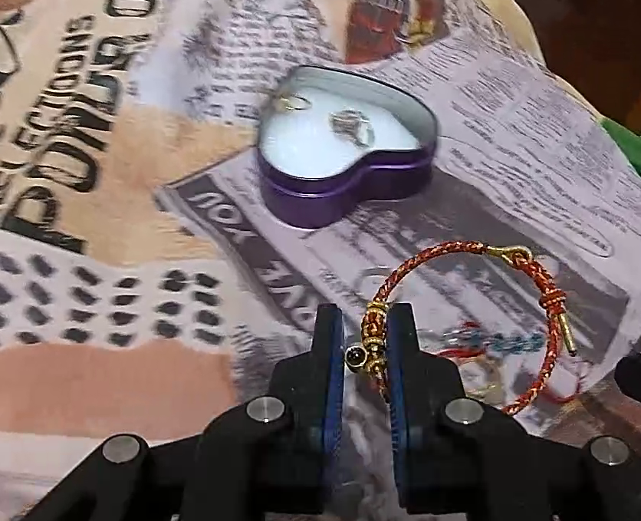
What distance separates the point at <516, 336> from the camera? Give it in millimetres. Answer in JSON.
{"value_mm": 200}
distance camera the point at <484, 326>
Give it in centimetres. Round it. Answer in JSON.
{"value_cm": 20}
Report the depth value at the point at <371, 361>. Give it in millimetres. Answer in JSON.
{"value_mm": 129}
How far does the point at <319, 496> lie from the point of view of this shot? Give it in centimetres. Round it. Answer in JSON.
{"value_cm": 7}
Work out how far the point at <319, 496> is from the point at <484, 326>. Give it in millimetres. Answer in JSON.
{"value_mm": 151}
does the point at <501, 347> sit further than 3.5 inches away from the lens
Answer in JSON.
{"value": true}
